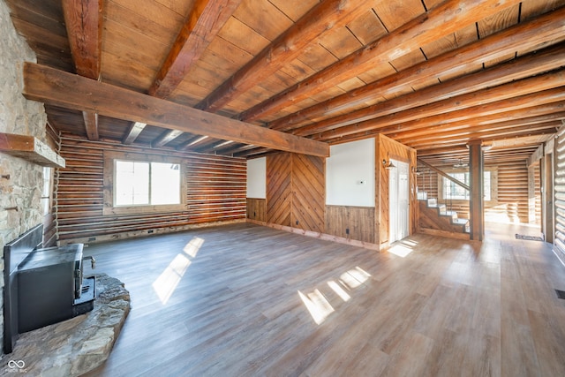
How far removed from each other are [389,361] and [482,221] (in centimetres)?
594

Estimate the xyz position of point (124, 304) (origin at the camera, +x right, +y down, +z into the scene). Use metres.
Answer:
(-1.73, 1.27, 2.28)

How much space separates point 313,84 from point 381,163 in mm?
3135

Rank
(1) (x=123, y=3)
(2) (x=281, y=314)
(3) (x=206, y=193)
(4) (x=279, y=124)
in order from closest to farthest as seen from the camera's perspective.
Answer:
1. (1) (x=123, y=3)
2. (2) (x=281, y=314)
3. (4) (x=279, y=124)
4. (3) (x=206, y=193)

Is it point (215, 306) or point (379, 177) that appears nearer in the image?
point (215, 306)

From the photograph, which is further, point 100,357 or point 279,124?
point 279,124

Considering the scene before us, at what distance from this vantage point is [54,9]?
1558 mm

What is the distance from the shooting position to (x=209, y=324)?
6.94ft

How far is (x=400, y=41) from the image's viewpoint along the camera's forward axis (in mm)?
1717

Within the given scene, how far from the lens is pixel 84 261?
12.7ft

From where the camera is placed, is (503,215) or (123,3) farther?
(503,215)

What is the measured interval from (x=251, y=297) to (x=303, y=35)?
281cm

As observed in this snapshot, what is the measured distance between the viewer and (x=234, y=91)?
2.51m

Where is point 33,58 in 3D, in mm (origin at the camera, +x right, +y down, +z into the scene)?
(-2494, -1298, 2080)

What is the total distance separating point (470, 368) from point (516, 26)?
274cm

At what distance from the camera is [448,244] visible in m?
5.17

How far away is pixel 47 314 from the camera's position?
1.92 metres

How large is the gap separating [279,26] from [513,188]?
12.0 meters

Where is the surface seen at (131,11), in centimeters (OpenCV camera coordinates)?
(-113, -133, 155)

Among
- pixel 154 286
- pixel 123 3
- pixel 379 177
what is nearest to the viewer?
pixel 123 3

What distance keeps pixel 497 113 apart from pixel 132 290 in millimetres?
6316

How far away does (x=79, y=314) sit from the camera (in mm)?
2074

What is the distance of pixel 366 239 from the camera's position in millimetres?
4906
